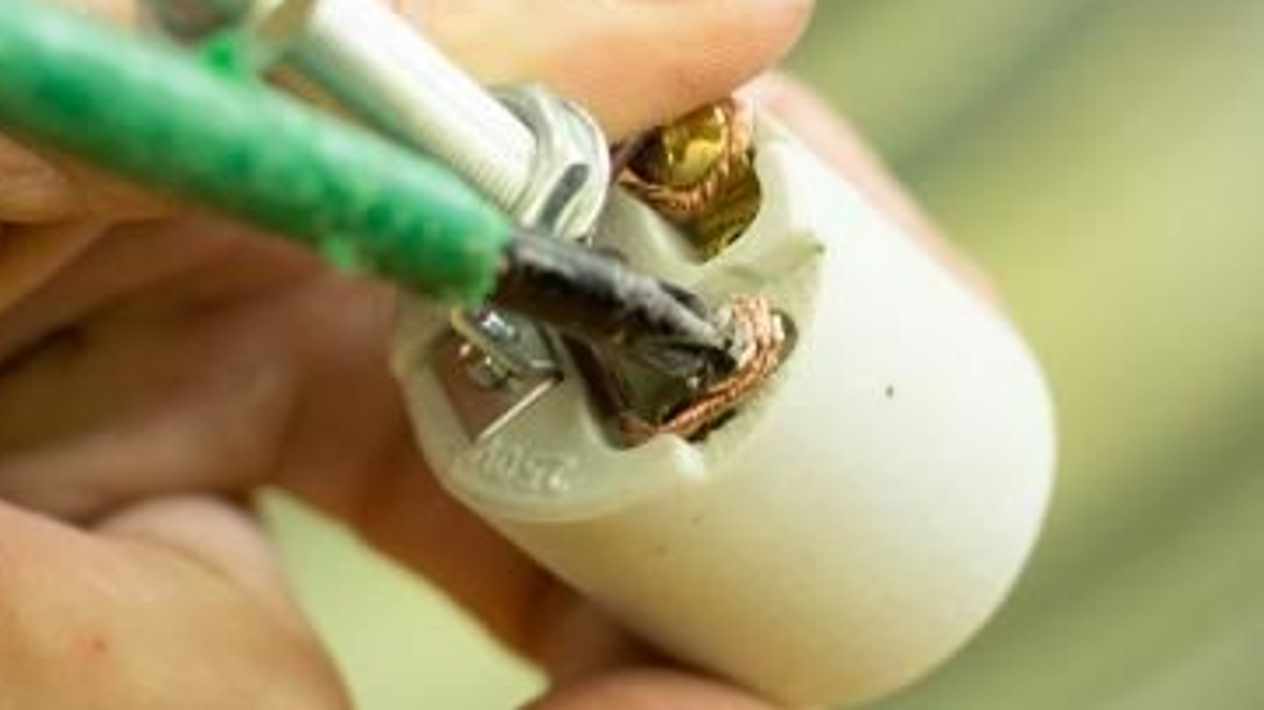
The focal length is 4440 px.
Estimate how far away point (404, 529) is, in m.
0.477
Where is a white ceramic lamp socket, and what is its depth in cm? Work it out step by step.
Position in the image: (789, 470)
Opposite edges: (425, 449), (1048, 456)
Apparent size = sqrt((1048 - 425)^2 + (456 - 449)^2) = 623 px
Actual size: about 5.3 cm
Depth = focal length * actual size / apparent size = 4440 * 5.3 / 623 = 37.8 cm
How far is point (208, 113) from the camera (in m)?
0.284
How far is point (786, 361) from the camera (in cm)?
36.7
